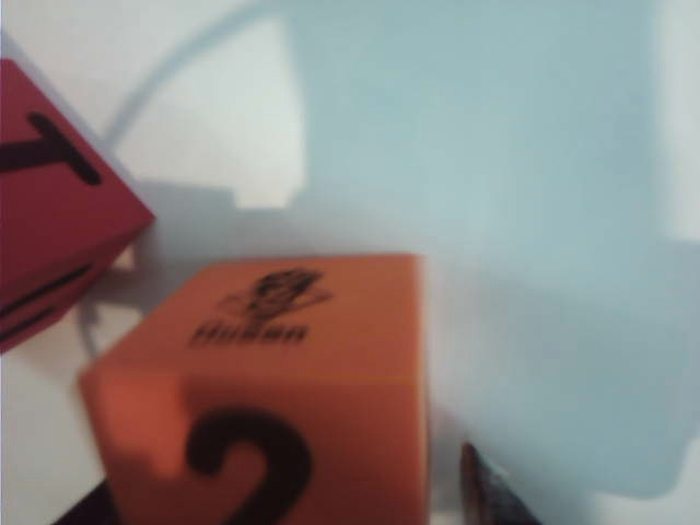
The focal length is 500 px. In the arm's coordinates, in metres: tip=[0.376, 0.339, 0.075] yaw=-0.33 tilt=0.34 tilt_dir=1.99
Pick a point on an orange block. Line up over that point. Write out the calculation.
Orange block: pixel (260, 401)
Going straight down, the gripper lands at: (351, 374)
Gap right in the image ≈ 0.000 m
Gap up in the image ≈ 0.024 m, ignoring height (the point only appears below the landing spot because of the viewpoint)
Image right, in the arm's axes = (cos(yaw), sin(yaw)) = (cos(-0.33), sin(-0.33)) = (0.946, -0.324)
Image up, in the arm's axes = (-sin(yaw), cos(yaw)) = (0.324, 0.946)
Move = gap right × image right + gap up × image up = 0.000 × (0.946, -0.324) + 0.024 × (0.324, 0.946) = (0.008, 0.023) m
Goal = tip + move = (0.376, 0.339) + (0.008, 0.023) = (0.384, 0.362) m
Distance to move = √(0.008² + 0.023²) = 0.024 m
Lined up to begin with (within 0.02 m)? 0.024 ≥ 0.02, so no
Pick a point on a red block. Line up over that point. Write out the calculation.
Red block: pixel (69, 213)
Going straight down, the gripper lands at: (351, 374)
Gap right in the image ≈ -0.057 m
Gap up in the image ≈ 0.042 m
Image right, in the arm's axes = (cos(yaw), sin(yaw)) = (cos(-0.33), sin(-0.33)) = (0.946, -0.324)
Image up, in the arm's axes = (-sin(yaw), cos(yaw)) = (0.324, 0.946)
Move = gap right × image right + gap up × image up = -0.057 × (0.946, -0.324) + 0.042 × (0.324, 0.946) = (-0.040, 0.058) m
Goal = tip + move = (0.376, 0.339) + (-0.040, 0.058) = (0.336, 0.397) m
Distance to move = √((-0.040)² + 0.058²) = 0.070 m
Lined up to begin with (within 0.02 m)? 0.070 ≥ 0.02, so no
